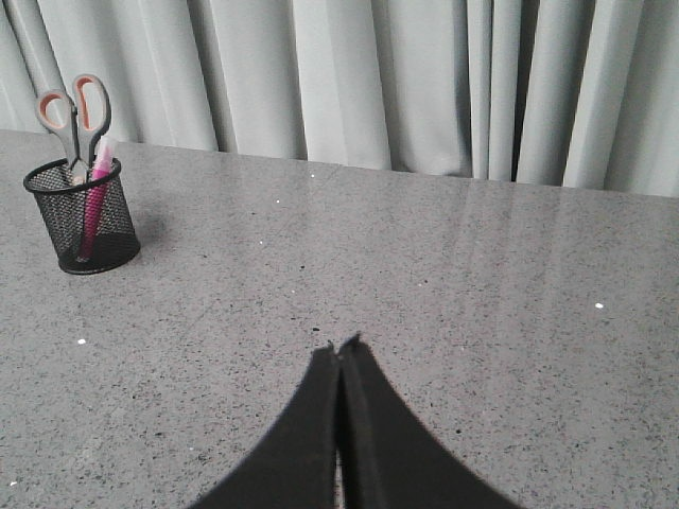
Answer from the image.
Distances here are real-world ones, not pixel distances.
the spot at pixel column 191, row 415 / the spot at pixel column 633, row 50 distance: 60 centimetres
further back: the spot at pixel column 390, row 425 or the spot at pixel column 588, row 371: The spot at pixel column 588, row 371
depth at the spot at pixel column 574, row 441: 34 centimetres
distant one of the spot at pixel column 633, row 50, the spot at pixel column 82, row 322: The spot at pixel column 633, row 50
